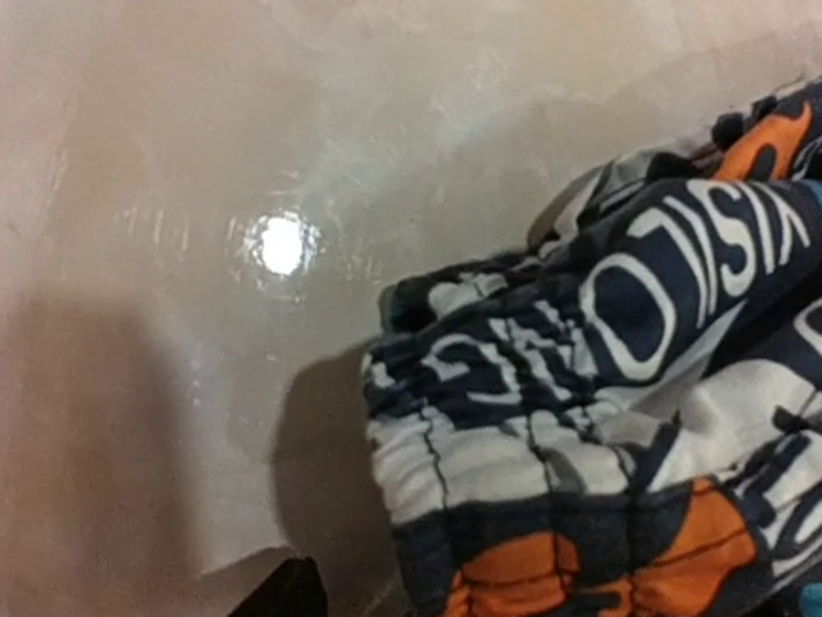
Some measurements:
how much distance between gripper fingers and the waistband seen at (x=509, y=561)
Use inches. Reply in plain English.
That's about 1.3 inches.

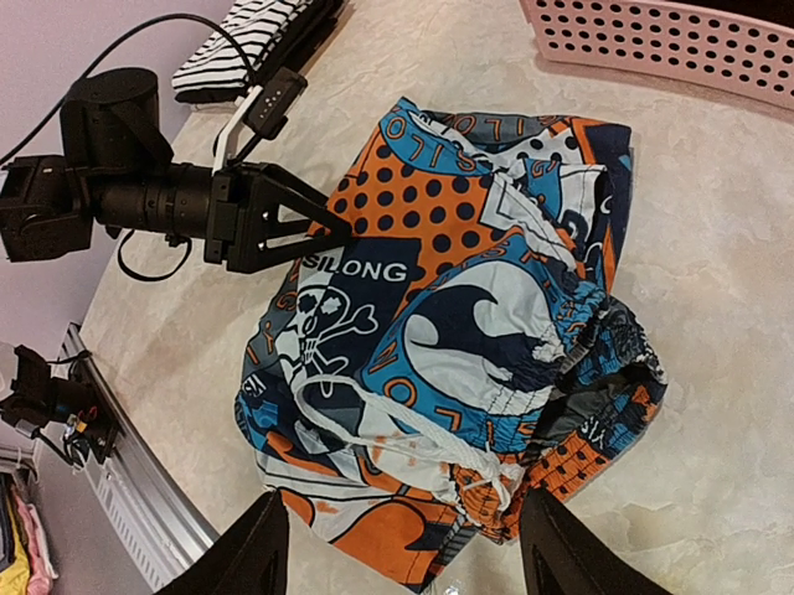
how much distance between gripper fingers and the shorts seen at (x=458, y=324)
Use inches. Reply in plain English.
That's about 5.9 inches.

